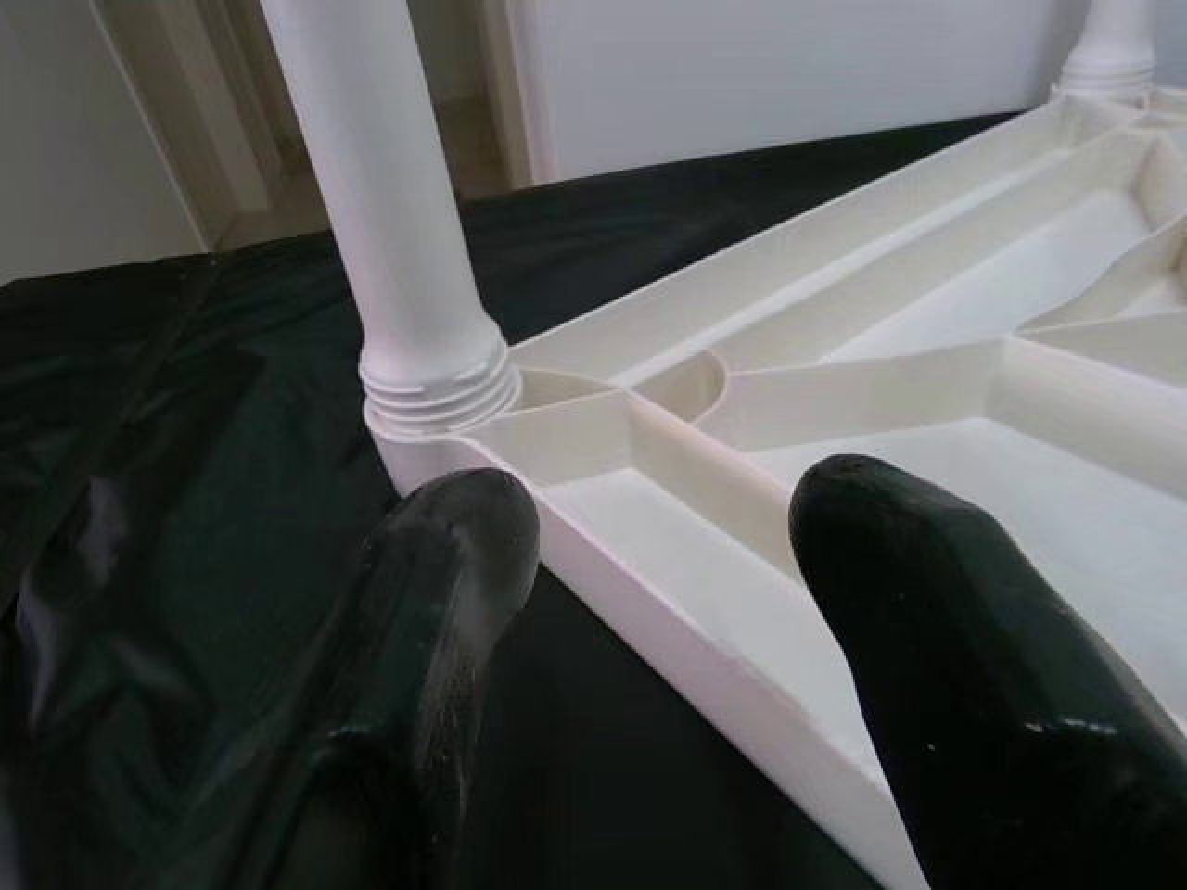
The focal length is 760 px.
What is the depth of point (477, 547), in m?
0.078
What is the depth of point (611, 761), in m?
0.168
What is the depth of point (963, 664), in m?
0.063
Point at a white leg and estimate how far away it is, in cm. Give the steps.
Pixel: (438, 375)
Edge pixels: (333, 222), (451, 191)
Span in pixels = √((451 - 333)² + (222 - 191)²) = 122 px
Actual span ≈ 3.2 cm
Depth = focal length · actual span / span in pixels = 760 · 3.2 / 122 = 19.9 cm
